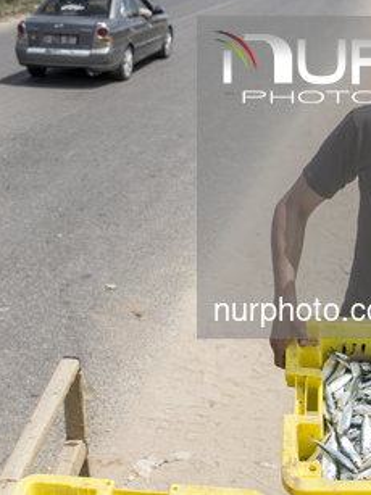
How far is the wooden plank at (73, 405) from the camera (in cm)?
302.9
